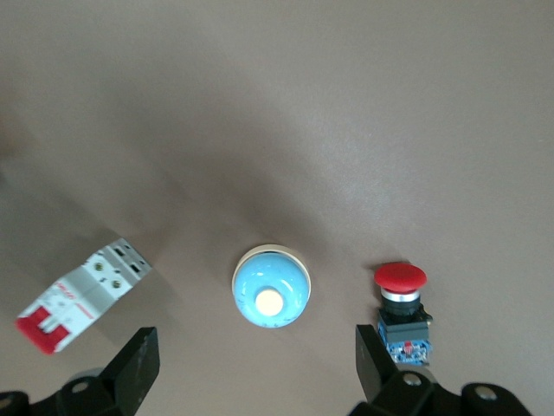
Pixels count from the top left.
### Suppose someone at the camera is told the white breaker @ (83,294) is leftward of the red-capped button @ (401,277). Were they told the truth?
yes

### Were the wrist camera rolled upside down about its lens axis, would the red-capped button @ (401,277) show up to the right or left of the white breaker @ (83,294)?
left

